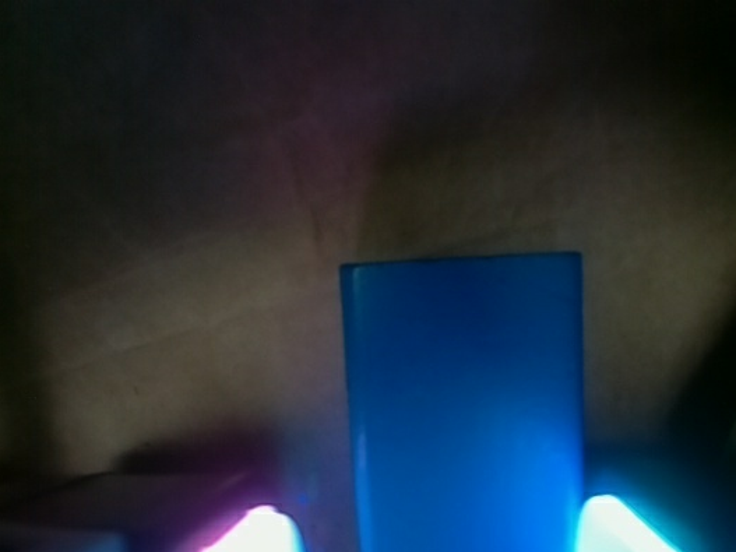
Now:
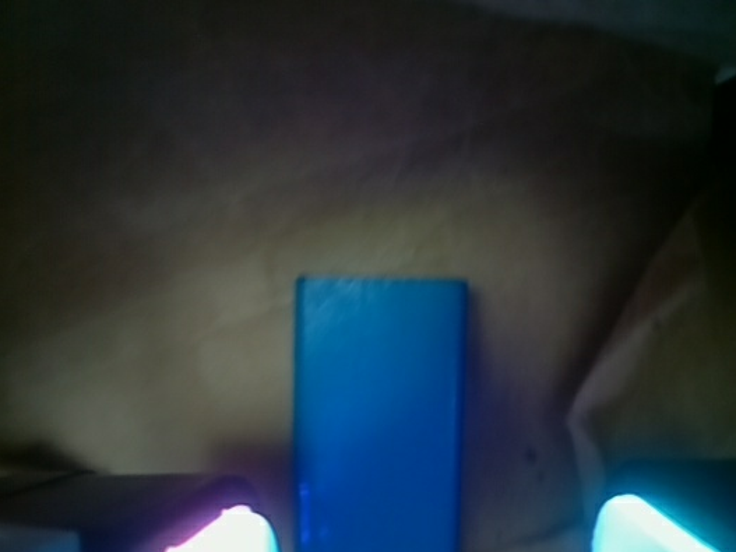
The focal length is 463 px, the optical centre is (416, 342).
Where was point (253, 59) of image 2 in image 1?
out of view
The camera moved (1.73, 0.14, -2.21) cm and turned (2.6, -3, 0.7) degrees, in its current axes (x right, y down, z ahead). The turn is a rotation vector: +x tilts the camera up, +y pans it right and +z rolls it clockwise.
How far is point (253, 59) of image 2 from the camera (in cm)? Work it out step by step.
In image 1: out of view, so can't triangulate
Estimated depth ≈ 8.4 cm
